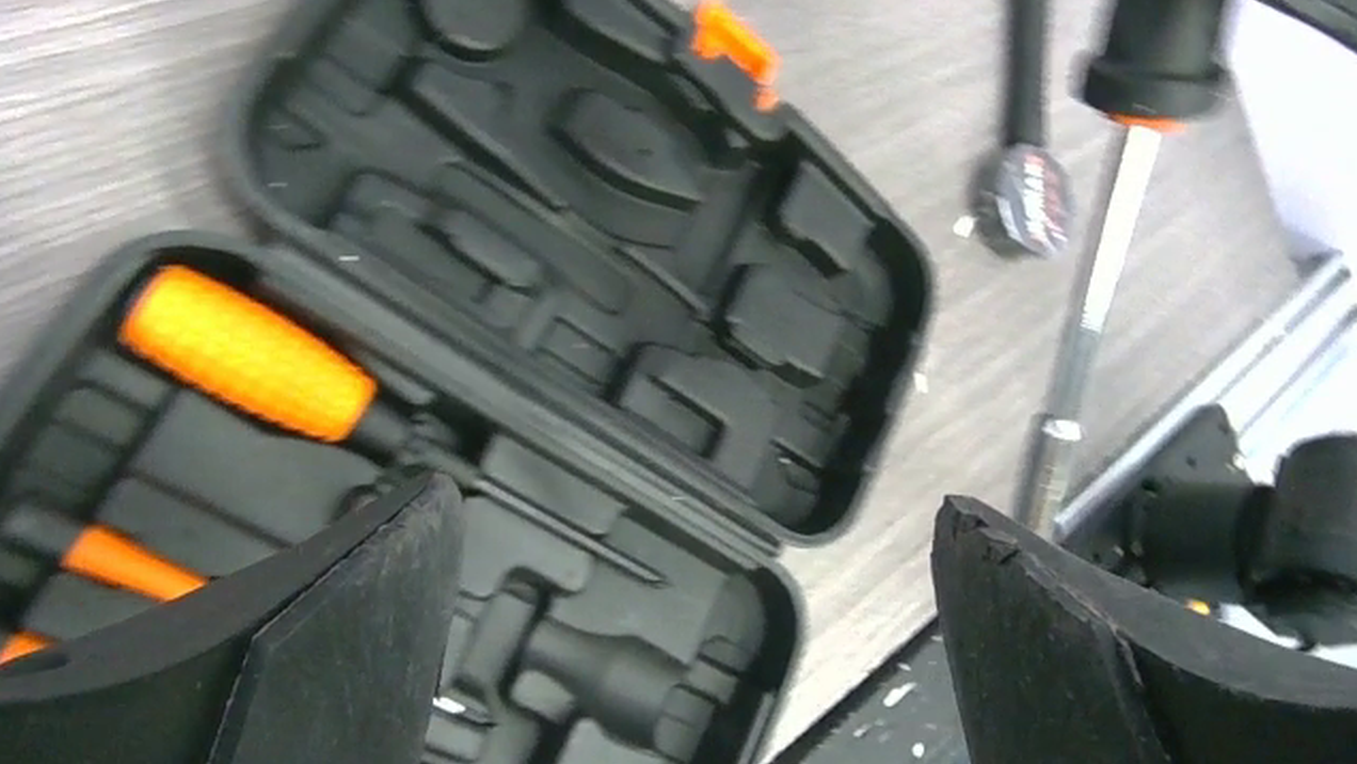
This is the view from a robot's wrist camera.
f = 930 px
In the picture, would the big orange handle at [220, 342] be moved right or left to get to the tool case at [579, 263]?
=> Right.
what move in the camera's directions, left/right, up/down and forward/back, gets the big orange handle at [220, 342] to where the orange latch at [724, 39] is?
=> 14 centimeters to the right / 13 centimeters up / 13 centimeters forward.
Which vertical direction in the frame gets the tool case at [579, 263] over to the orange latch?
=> Up.
